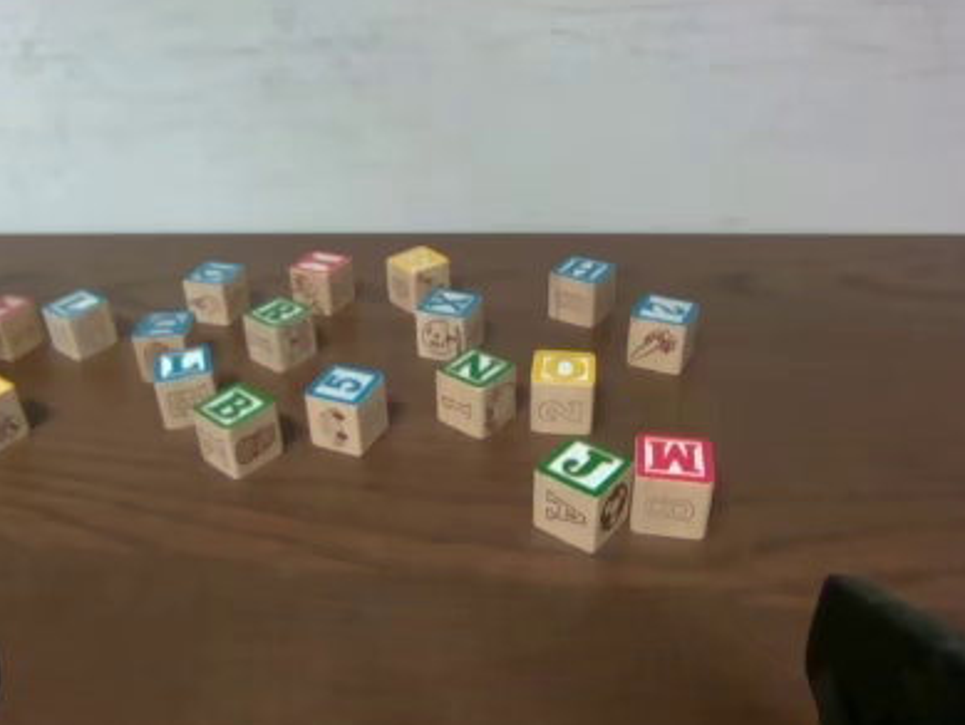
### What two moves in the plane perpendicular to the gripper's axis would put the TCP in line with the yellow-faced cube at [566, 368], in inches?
right: 3.4 in and down: 3.6 in

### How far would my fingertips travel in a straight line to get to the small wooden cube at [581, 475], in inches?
9.5 in

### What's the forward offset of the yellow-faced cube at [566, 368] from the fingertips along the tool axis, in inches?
11.2 in

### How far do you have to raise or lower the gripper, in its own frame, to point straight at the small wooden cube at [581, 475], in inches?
down: 4.0 in

